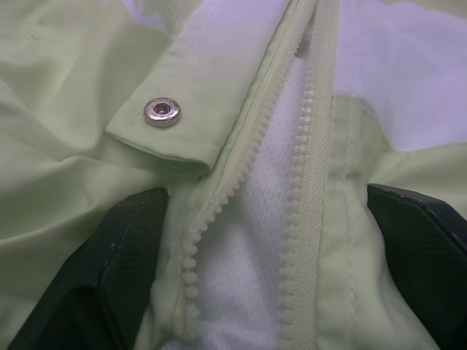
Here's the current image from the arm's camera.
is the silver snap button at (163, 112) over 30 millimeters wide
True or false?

False

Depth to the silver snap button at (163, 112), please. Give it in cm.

Approximately 9.2 centimeters

